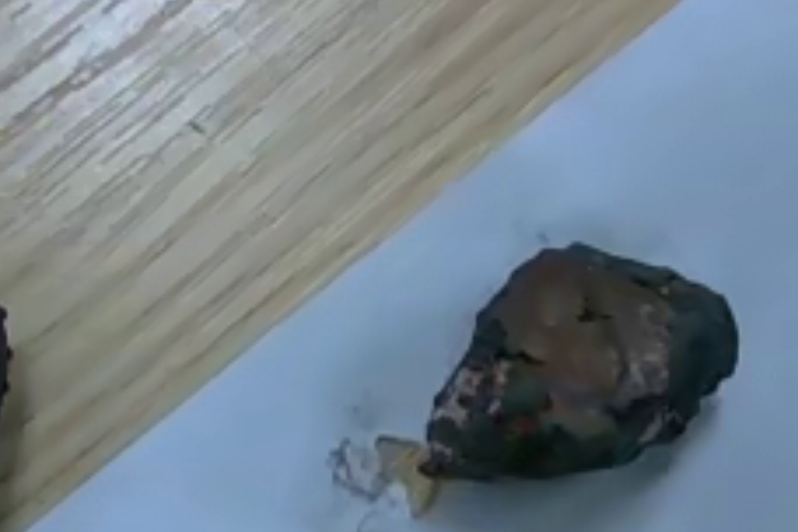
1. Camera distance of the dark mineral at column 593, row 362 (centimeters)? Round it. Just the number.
11
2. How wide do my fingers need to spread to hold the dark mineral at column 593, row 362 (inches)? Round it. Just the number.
1
